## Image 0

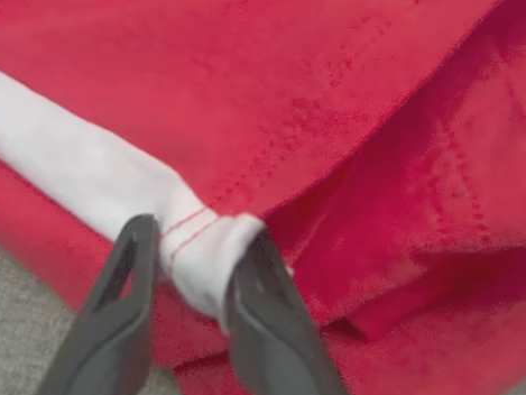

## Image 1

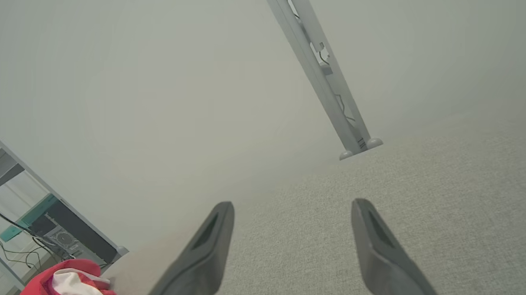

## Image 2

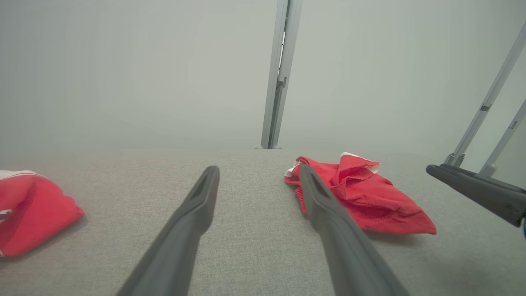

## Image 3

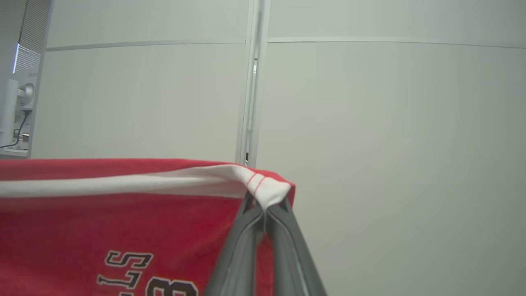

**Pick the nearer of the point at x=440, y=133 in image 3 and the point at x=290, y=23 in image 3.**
The point at x=440, y=133 in image 3

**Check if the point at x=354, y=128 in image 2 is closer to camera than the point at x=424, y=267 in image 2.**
No

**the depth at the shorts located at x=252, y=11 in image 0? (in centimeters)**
About 11.8 centimeters

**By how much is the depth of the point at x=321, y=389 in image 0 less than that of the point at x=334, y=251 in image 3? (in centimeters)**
57.8 centimeters

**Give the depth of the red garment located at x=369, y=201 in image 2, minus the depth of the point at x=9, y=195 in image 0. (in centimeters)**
13.4 centimeters

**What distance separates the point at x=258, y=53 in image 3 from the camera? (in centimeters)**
About 73.9 centimeters

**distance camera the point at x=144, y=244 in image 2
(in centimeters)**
About 21.3 centimeters

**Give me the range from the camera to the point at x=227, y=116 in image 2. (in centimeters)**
About 70.2 centimeters

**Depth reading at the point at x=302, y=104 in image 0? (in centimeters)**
About 10.1 centimeters

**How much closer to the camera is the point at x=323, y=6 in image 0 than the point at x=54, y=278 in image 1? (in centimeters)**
32.3 centimeters

